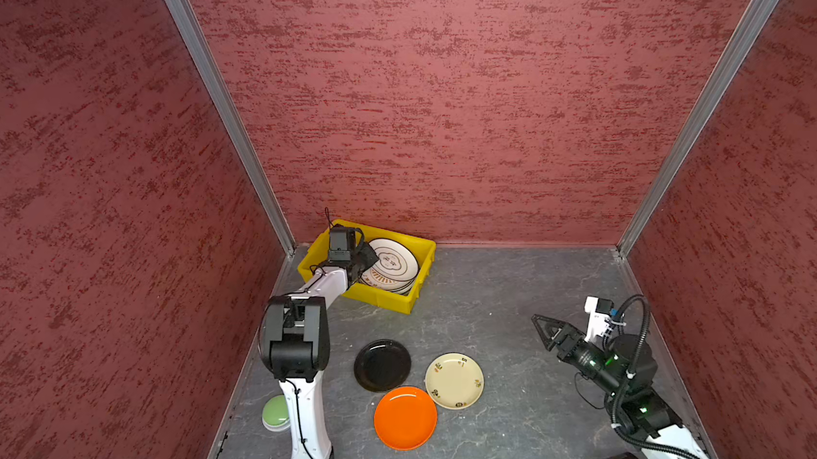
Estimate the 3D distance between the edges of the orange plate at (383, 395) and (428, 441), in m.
0.156
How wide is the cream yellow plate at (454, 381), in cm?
15.8
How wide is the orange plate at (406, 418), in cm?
15.2
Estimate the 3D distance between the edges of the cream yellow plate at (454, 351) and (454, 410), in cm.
15.3
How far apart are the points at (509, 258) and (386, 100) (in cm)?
63.1
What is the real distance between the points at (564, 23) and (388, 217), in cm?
70.9
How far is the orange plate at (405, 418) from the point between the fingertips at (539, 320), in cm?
40.1
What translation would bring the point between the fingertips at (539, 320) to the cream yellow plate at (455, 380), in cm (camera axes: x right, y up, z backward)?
-17.4, -17.9, -16.4
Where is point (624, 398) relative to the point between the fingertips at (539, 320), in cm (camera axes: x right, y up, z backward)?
9.1, -11.0, 17.3
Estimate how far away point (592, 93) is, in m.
0.880
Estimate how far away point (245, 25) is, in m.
0.772
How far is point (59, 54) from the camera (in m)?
0.515
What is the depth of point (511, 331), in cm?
102.5
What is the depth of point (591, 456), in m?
0.814
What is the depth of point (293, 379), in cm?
58.9
